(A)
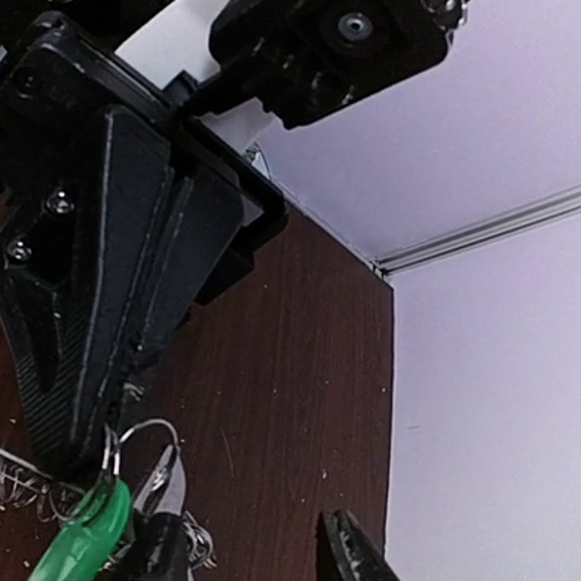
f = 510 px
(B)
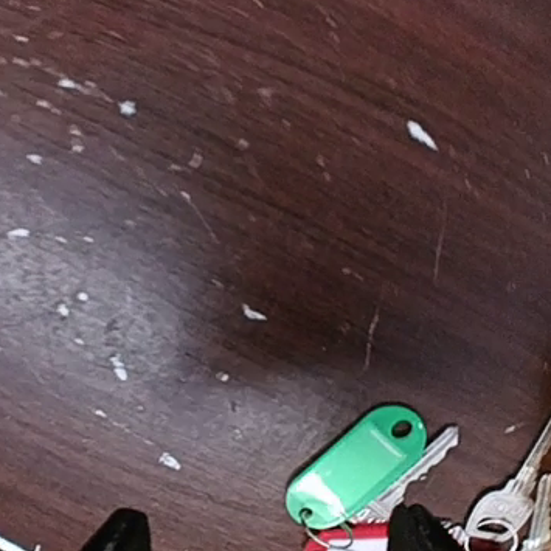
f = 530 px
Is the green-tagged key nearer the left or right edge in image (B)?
right
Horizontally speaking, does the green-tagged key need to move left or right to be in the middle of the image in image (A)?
right
